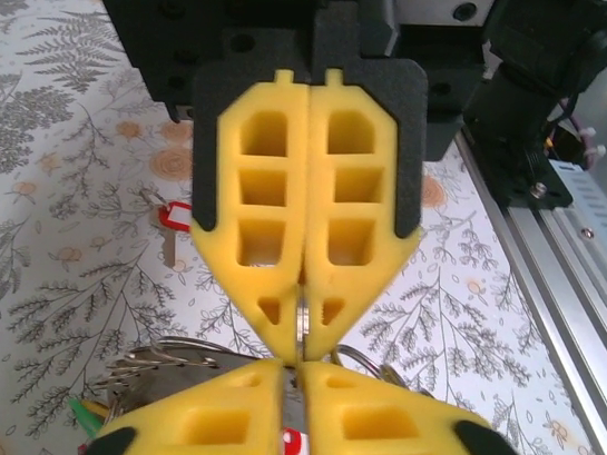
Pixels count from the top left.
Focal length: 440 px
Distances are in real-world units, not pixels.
**Any idea how far point (212,243) is from point (391,181)?**
4.1 cm

**Depth of point (17,363) from the viewer?**
21.7 cm

**depth from camera for point (212,243)**
9.3 cm

**Tell me if point (346,297) is nearer to the camera than 4 cm. Reply YES or NO.**
NO

**camera to point (184,324) distance pls**
24.9 cm

**Point (391,181) is how far from the camera?**
9.5 cm

**Point (369,278) or point (551,221), farther from camera?**
point (551,221)

